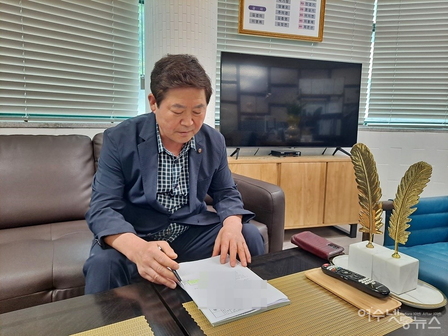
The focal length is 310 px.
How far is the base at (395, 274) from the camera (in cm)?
83.2
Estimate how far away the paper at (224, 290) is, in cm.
83.9
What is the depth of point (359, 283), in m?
0.829
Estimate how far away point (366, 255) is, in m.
0.866
